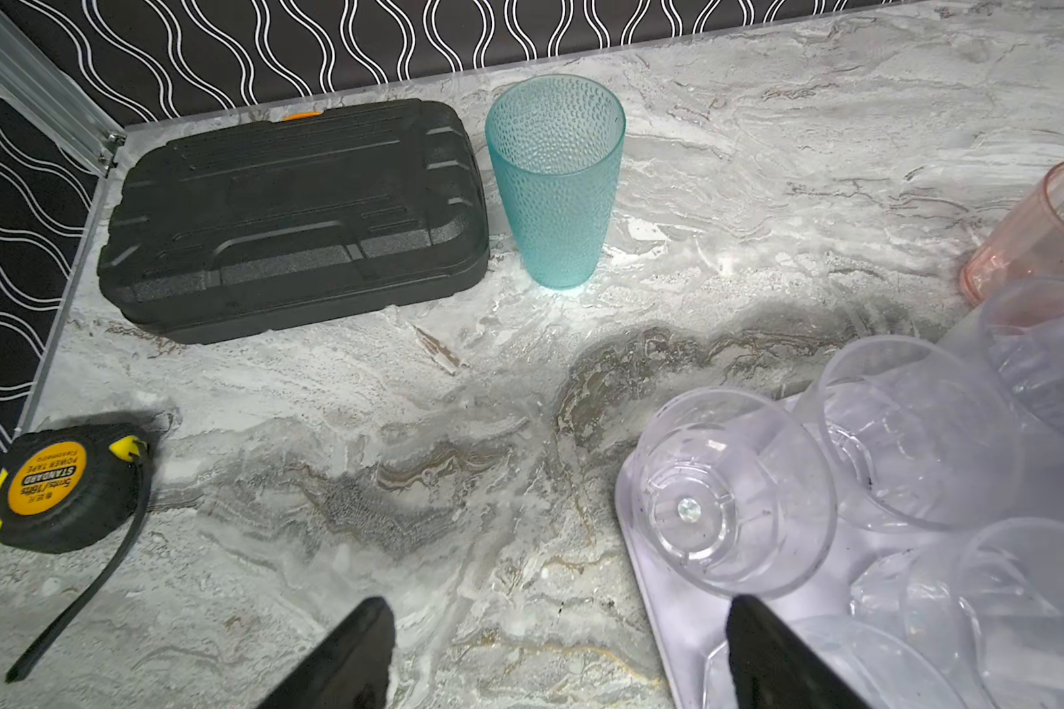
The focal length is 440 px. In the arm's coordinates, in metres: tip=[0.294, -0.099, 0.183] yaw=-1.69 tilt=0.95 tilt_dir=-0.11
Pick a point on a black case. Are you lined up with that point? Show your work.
Black case: pixel (288, 223)
Going straight down, the gripper lands at: (567, 620)
Gap right in the image ≈ -0.180 m
Gap up in the image ≈ 0.215 m
Image right, in the arm's axes = (cos(yaw), sin(yaw)) = (cos(-1.69), sin(-1.69)) = (-0.119, -0.993)
Image up, in the arm's axes = (-sin(yaw), cos(yaw)) = (0.993, -0.119)
Move = gap right · image right + gap up · image up = -0.180 · (-0.119, -0.993) + 0.215 · (0.993, -0.119) = (0.235, 0.153) m
Target = tip + move = (0.294, -0.099) + (0.235, 0.153) = (0.529, 0.054) m
Distance to move = √(0.235² + 0.153²) = 0.280 m
Lined up (within 0.02 m)? 0.280 ≥ 0.02, so no
